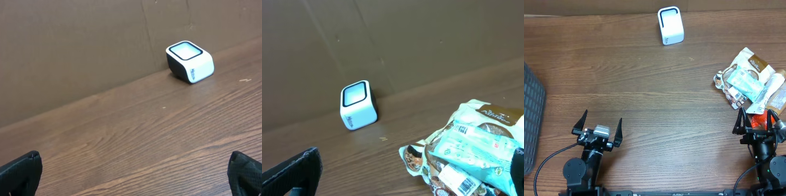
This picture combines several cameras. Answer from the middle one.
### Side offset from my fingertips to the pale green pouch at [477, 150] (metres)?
0.087 to the right

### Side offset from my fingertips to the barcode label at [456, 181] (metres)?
0.056 to the right

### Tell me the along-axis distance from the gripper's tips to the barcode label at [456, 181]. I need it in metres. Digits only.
0.117

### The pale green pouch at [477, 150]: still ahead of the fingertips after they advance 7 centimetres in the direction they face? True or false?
True

